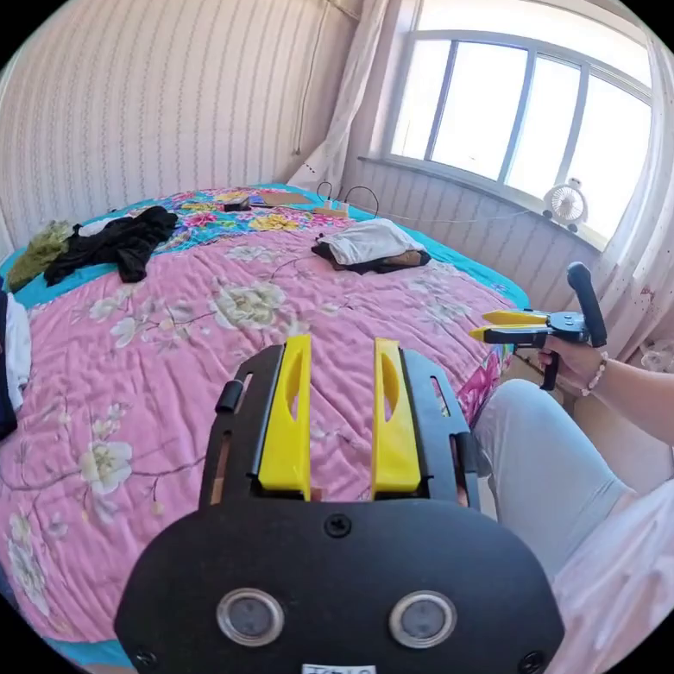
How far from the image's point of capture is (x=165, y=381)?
1.240 feet

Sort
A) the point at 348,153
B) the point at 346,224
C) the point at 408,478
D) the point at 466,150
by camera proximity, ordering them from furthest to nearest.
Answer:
the point at 348,153 > the point at 466,150 > the point at 346,224 > the point at 408,478

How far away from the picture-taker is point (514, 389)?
0.467m

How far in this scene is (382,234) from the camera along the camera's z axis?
84.7cm

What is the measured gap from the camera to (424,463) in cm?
6.4

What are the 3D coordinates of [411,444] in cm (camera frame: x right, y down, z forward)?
(2.3, 3.4, 7.0)

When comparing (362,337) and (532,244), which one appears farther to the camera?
(532,244)

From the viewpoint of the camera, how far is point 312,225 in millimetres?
1134

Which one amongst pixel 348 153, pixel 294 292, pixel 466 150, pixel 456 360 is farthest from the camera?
pixel 348 153

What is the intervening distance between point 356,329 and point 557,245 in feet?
5.252

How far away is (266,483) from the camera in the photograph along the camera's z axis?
60 mm

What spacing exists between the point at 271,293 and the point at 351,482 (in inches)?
19.11

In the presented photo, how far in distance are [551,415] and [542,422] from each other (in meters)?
0.032

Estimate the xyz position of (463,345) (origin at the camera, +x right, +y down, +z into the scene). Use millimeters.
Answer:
(322, 22, 566)

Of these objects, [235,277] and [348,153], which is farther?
[348,153]

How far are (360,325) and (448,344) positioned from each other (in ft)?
0.732

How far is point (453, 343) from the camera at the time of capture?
1.844 feet

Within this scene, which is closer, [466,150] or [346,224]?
[346,224]

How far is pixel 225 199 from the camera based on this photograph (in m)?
1.353

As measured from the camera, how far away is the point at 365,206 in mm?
2128

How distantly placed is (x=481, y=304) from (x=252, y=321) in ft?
2.378

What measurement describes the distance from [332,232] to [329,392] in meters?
0.872

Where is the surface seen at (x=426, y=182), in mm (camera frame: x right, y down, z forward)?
(708, -1240, 1631)
